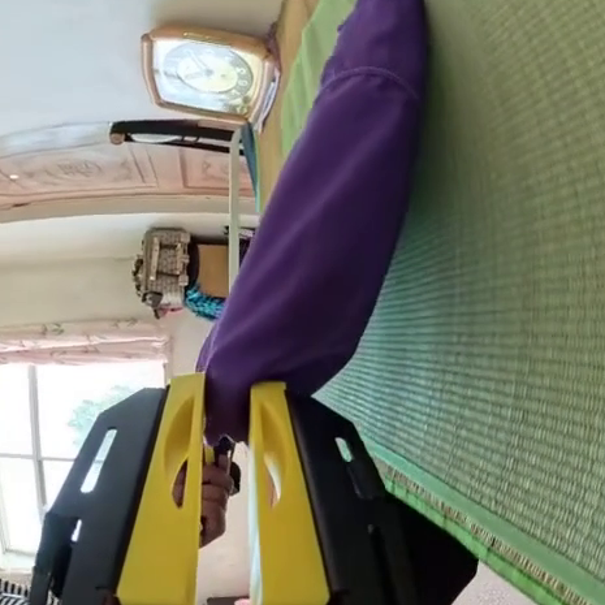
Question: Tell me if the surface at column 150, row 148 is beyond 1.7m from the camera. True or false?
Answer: false

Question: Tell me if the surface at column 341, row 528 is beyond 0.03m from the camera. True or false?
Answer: true

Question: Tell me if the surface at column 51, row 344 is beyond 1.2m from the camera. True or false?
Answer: true

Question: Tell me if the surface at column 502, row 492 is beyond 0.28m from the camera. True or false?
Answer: false

